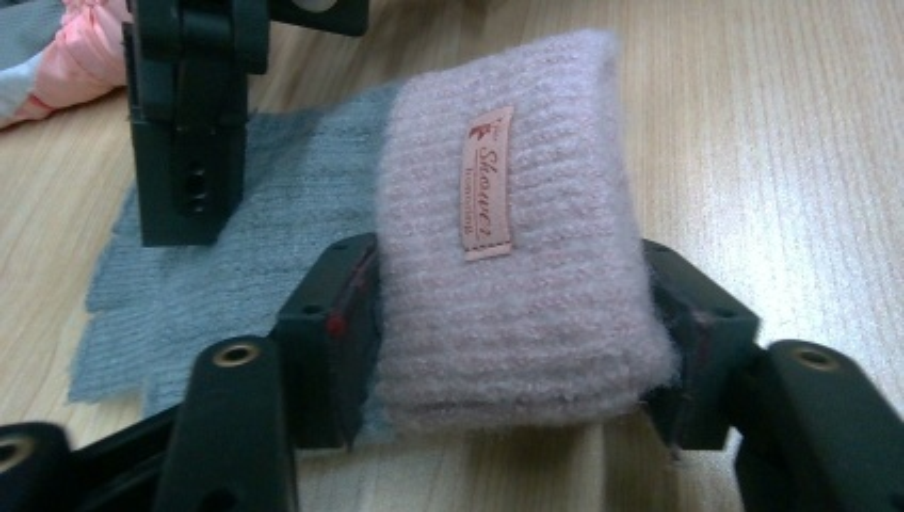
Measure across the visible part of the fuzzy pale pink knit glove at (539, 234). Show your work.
True size ≈ 4.8 cm
Endpoints: (382, 263), (632, 217)
Size in the image = sqrt((632 - 382)^2 + (263 - 217)^2) = 254 px
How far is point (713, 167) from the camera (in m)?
0.117
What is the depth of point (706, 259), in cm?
10.7
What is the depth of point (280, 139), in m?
0.143
